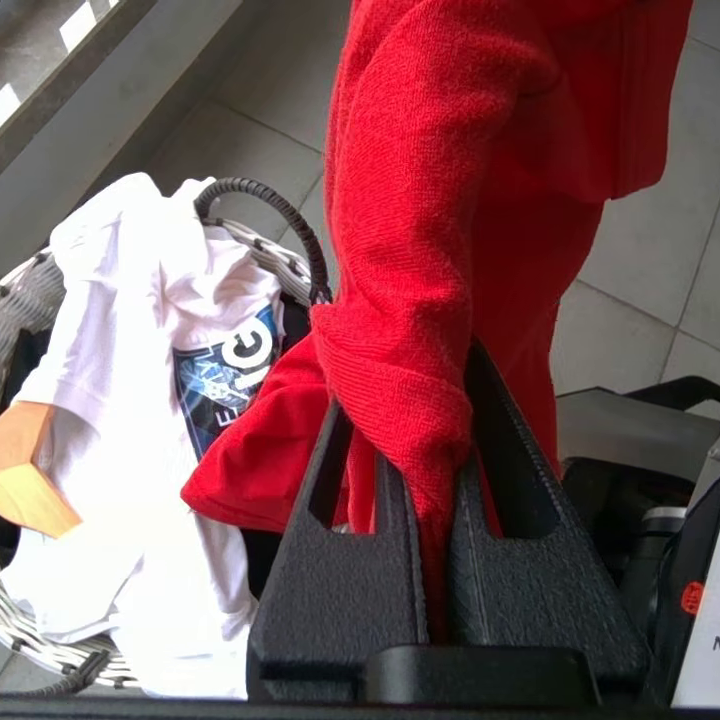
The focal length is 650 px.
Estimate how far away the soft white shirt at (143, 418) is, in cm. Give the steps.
Physical span ≈ 37.1 cm
Opposite edges: (122, 653), (163, 197)
Apparent span = sqrt((163 - 122)^2 + (653 - 197)^2) = 458 px
Distance from the camera = focal length * physical span / apparent span = 650 * 37.1 / 458 = 52.7 cm
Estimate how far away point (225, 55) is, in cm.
105.1
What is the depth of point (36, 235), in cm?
83.0
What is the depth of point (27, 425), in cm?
51.4
